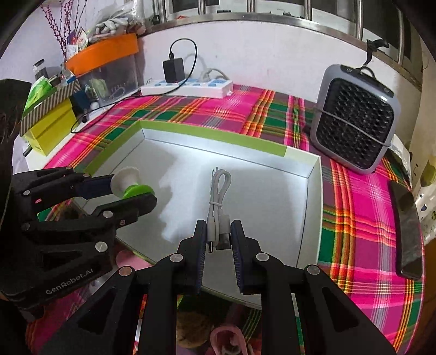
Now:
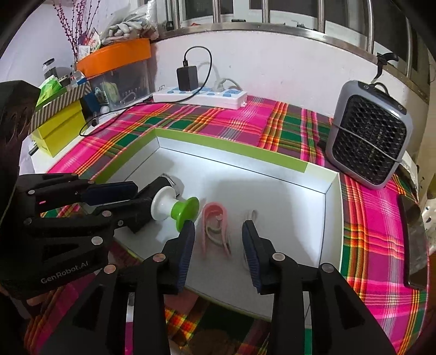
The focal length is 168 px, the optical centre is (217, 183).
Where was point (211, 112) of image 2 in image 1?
[196, 102]
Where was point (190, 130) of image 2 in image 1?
[175, 120]
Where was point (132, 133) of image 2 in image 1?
[120, 127]
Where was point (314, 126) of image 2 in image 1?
[301, 112]
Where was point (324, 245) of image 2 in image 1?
[305, 229]
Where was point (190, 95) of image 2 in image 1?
[177, 87]
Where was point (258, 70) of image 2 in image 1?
[244, 59]
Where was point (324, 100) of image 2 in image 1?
[312, 87]
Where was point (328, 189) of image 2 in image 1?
[310, 173]
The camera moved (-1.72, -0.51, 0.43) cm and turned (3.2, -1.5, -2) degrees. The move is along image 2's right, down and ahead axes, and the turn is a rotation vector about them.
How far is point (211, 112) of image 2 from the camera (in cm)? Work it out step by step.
In image 1: (196, 102)
Lens distortion: too large to triangulate
Depth by eye ≈ 32.8 cm
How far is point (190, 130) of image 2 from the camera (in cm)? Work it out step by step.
In image 1: (175, 120)
Lens distortion: small
Corrected for the turn = (175, 120) rotated by (-3.2, 1.5, 2) degrees = (182, 130)
Disparity in x = 182 - 190 = -8 px, too small to triangulate
Depth by eye ≈ 27.9 cm
